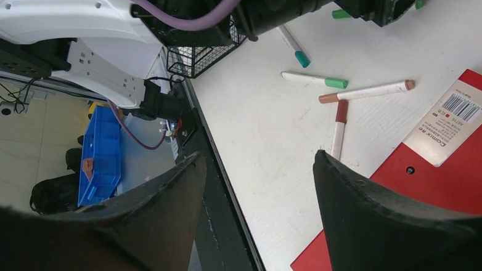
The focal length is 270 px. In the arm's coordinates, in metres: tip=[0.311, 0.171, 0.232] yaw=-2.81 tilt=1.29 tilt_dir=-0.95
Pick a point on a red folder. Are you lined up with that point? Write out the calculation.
Red folder: pixel (467, 181)
Where the gripper would land if lowered vertically: (395, 180)
Offset right in the image ≈ 0.068 m
Offset up in the image ≈ -0.006 m
Image right, in the arm's axes = (cos(yaw), sin(yaw)) = (cos(-2.81), sin(-2.81)) = (-0.946, -0.326)
Image up, in the arm's axes = (-sin(yaw), cos(yaw)) = (0.326, -0.946)
Move = offset right × image right + offset up × image up = 0.068 × (-0.946, -0.326) + (-0.006) × (0.326, -0.946) = (-0.066, -0.016) m
Target = tip + move = (0.311, 0.171) + (-0.066, -0.016) = (0.245, 0.155) m
Distance to move = √((-0.066)² + (-0.016)²) = 0.068 m
Lined up (within 0.02 m)? 0.068 ≥ 0.02, so no
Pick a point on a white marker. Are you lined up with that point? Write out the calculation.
White marker: pixel (400, 86)
Where the gripper would land if lowered vertically: (395, 180)
Offset right in the image ≈ 0.024 m
Offset up in the image ≈ 0.105 m
Image right, in the arm's axes = (cos(yaw), sin(yaw)) = (cos(-2.81), sin(-2.81)) = (-0.946, -0.326)
Image up, in the arm's axes = (-sin(yaw), cos(yaw)) = (0.326, -0.946)
Move = offset right × image right + offset up × image up = 0.024 × (-0.946, -0.326) + 0.105 × (0.326, -0.946) = (0.012, -0.107) m
Target = tip + move = (0.311, 0.171) + (0.012, -0.107) = (0.323, 0.064) m
Distance to move = √(0.012² + (-0.107)²) = 0.108 m
Lined up (within 0.02 m)? 0.108 ≥ 0.02, so no
